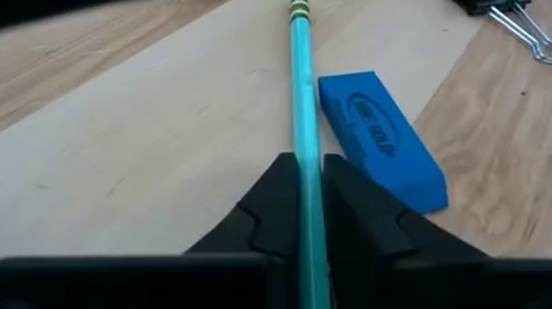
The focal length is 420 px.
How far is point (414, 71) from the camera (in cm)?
12.9
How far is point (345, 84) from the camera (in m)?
0.12
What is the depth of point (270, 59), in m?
0.13
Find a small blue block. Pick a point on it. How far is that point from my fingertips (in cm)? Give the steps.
Where the fingertips would meet: at (313, 177), depth ~ 11.0 cm
Small blue block: at (384, 149), depth ~ 10.2 cm
Forward = object depth - fingertip depth = 10.2 - 11.0 = -0.8 cm
Right of the fingertips ~ 1.7 cm
Down from the fingertips ~ -0.8 cm
Straight-line distance = sqrt(forward**2 + right**2 + down**2) = sqrt((-0.8)**2 + 1.7**2 + (-0.8)**2) = 2.0 cm
